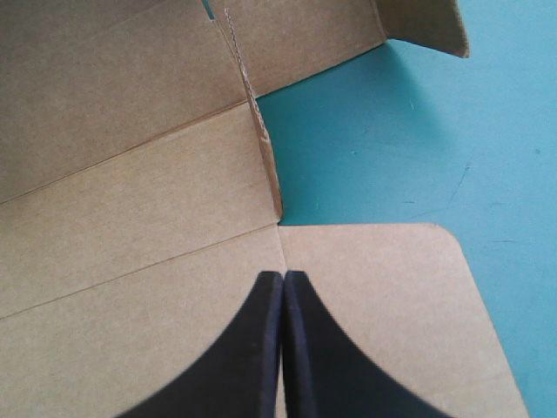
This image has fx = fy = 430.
> Which is nearer to us in this shot, point <250, 150> or point <491, 115>?
[1] point <250, 150>
[2] point <491, 115>
[2] point <491, 115>
> Which is nearer to us in this shot, point <56, 300> or point <385, 292>?
[1] point <385, 292>
[2] point <56, 300>
[1] point <385, 292>
> Kindly provide the distance between point <56, 300> and point <227, 253>.
[1] 13.7 centimeters
[2] 28.6 centimeters
[3] 6.6 centimeters
[1] 13.7 centimeters
> Q: distance between point <250, 150> and point <491, 115>?
[1] 15.5 centimeters
[2] 8.9 centimeters
[1] 15.5 centimeters
> Can you tell how far point <104, 250> is from the camera?
[1] 67.8 centimeters
[2] 31.6 centimeters
[3] 14.7 centimeters
[4] 145.4 centimeters
[2] 31.6 centimeters
